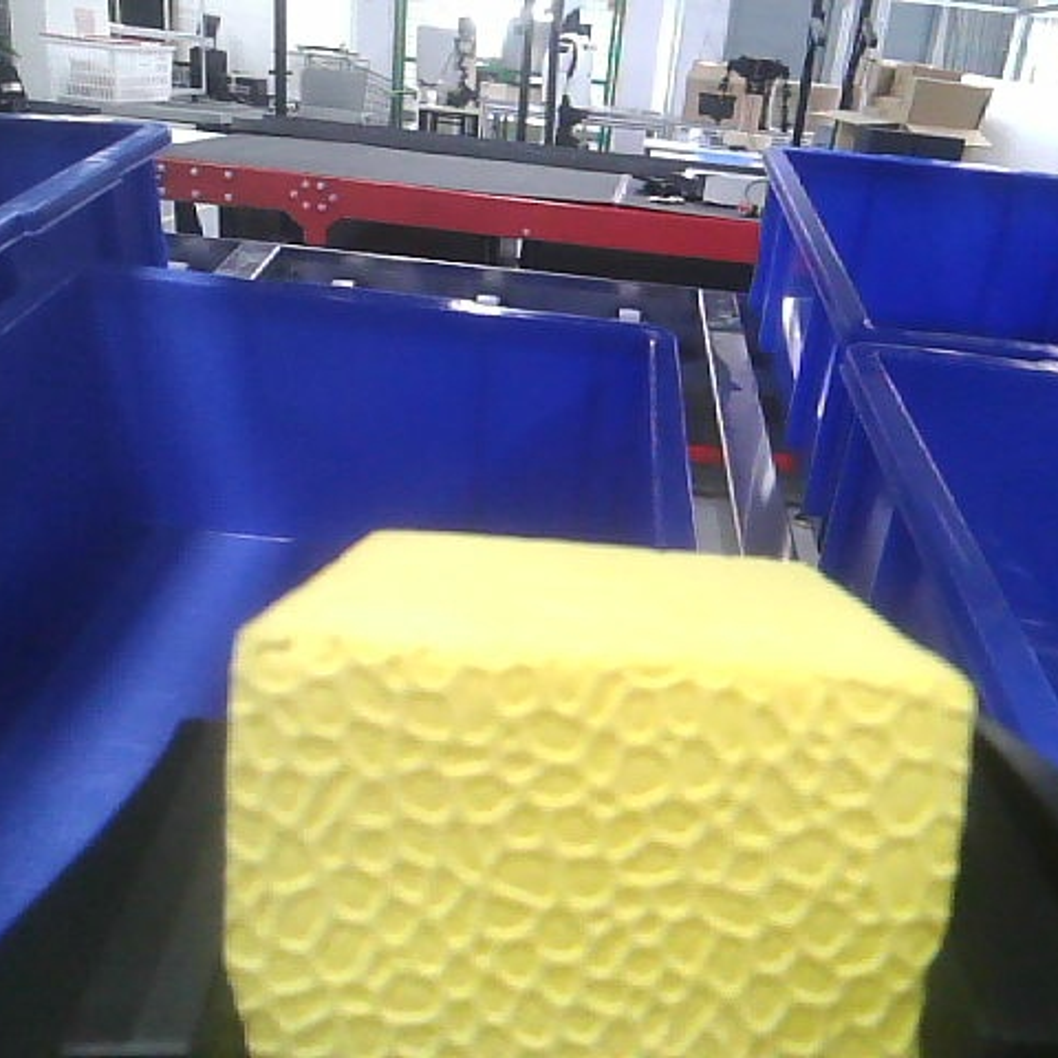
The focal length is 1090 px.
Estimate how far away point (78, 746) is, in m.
0.526
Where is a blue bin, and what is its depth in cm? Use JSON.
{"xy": [146, 446], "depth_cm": 69.3}
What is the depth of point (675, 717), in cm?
8.1
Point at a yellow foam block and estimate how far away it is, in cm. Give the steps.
Location: (571, 799)
Edge pixels: (230, 793), (962, 806)
Span in pixels = √((962 − 230)² + (806 − 793)²) = 732 px
Real span ≈ 5.7 cm
Distance from the camera = focal length × real span / span in pixels = 1090 × 5.7 / 732 = 8.5 cm
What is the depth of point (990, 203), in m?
1.132
